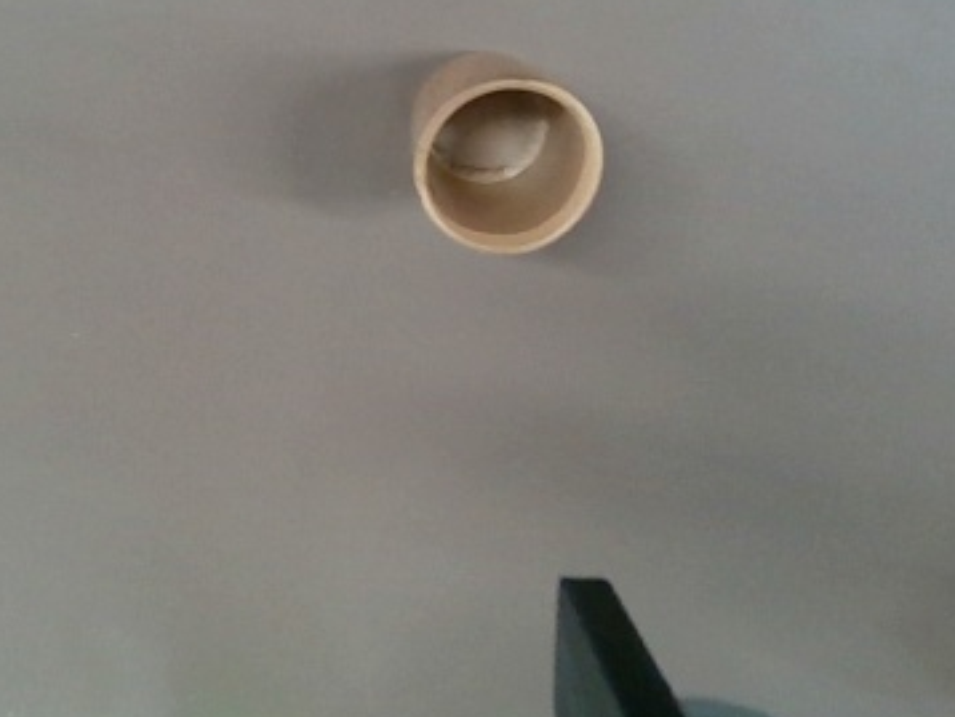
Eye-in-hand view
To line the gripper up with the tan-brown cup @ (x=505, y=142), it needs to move 10.9 centimeters right.
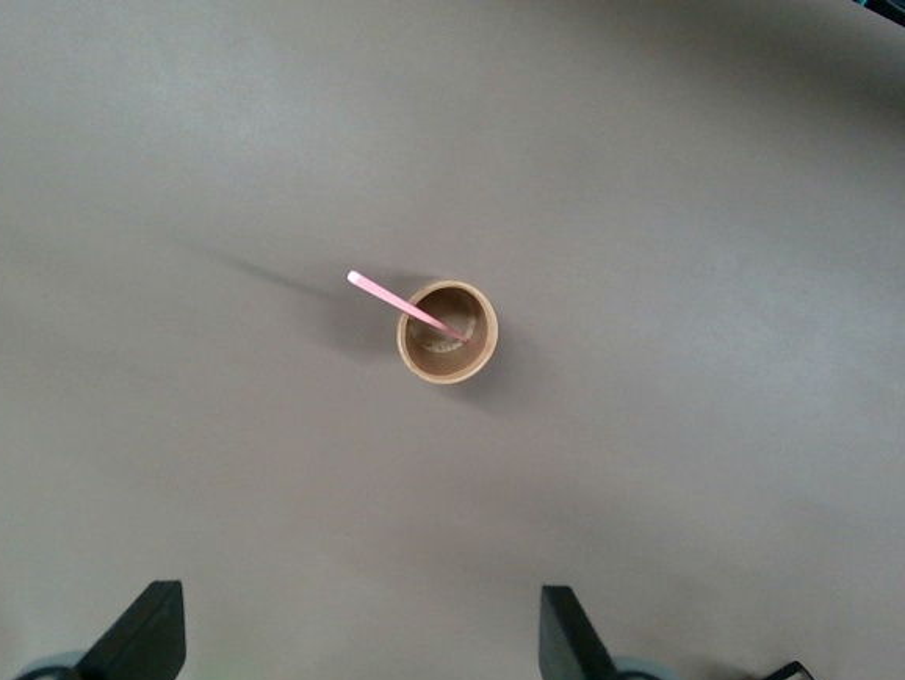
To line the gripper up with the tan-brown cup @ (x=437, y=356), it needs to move 4.3 centimeters right.
